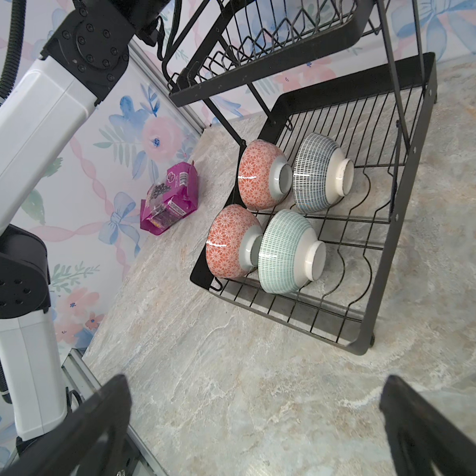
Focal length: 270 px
Within 5 cm, is the end effector aimed at the bowl at x=234, y=238?
Answer: No.
Tell me the distance between the camera and the bowl at x=234, y=238.
Answer: 39.2 cm.
